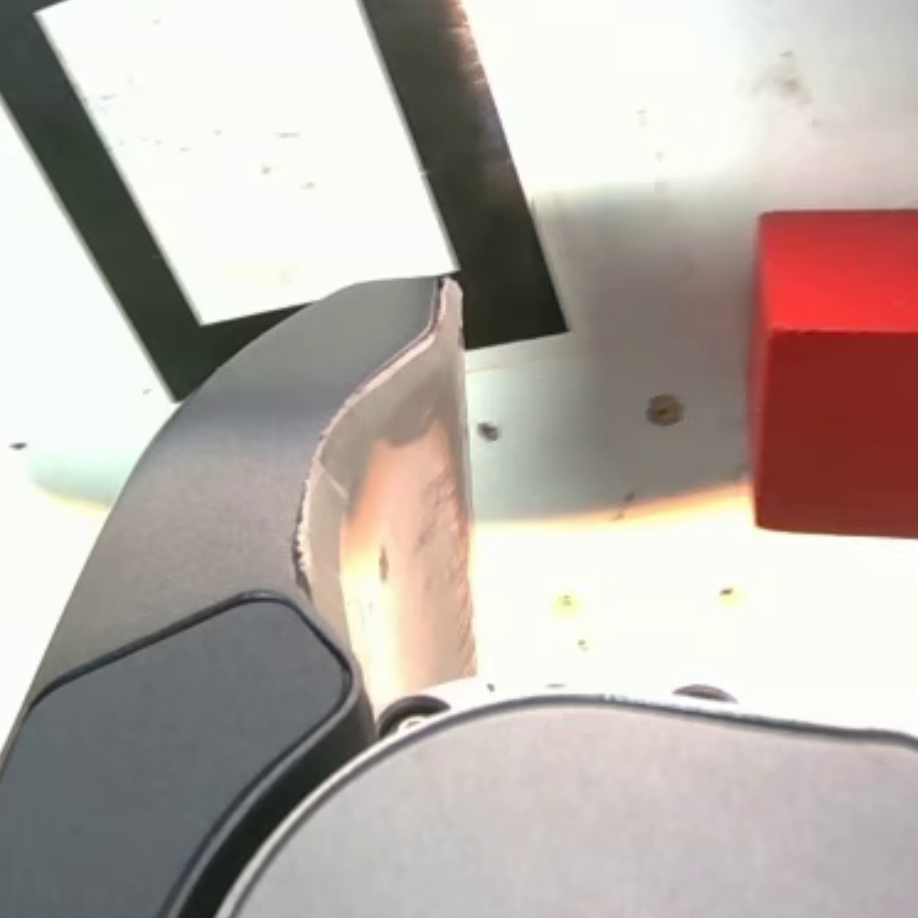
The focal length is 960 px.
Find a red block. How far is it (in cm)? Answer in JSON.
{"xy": [909, 328], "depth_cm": 13.3}
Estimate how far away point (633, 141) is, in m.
0.166
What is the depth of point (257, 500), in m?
0.084
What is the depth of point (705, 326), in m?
0.183
